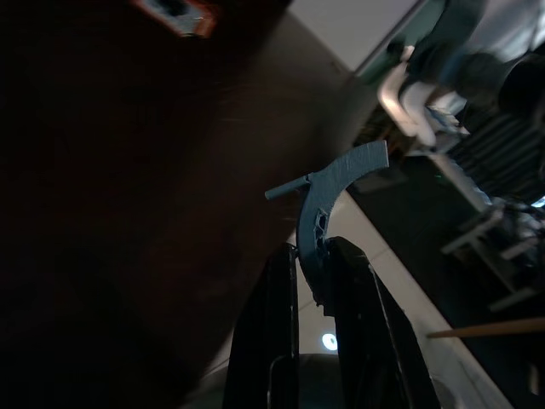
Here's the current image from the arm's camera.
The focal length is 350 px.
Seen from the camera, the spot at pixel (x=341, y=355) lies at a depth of 3.0 inches.
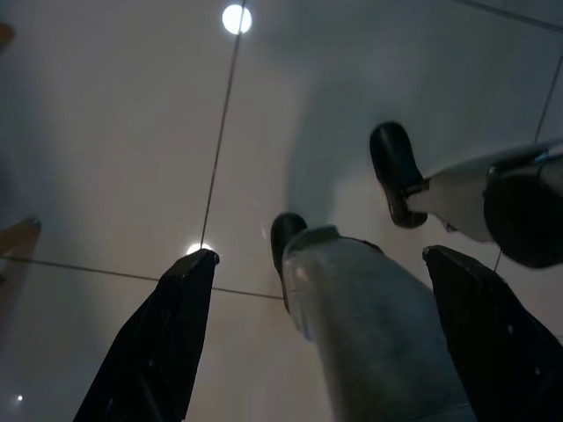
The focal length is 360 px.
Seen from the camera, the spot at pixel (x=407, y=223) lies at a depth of 23.7 inches.
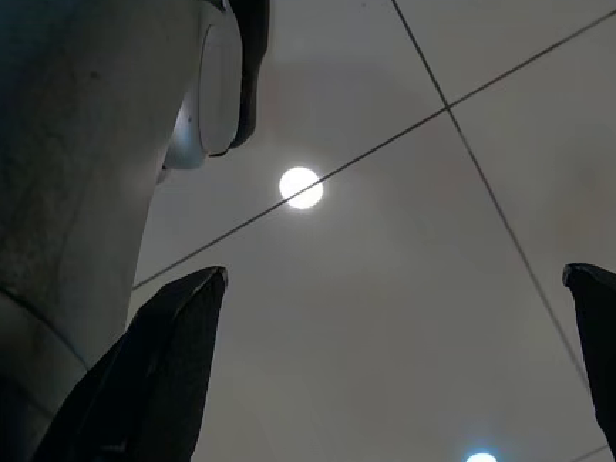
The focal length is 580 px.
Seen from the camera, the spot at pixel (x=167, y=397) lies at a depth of 3.2 inches.
